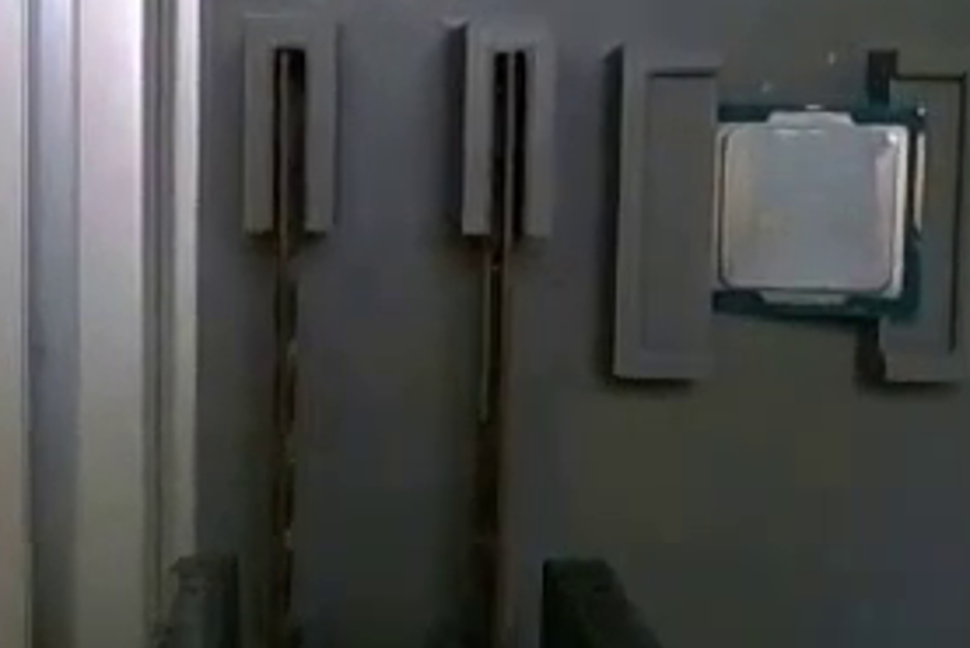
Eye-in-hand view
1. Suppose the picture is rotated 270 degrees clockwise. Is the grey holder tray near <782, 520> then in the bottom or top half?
top
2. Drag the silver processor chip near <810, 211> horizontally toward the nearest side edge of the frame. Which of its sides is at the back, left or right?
left
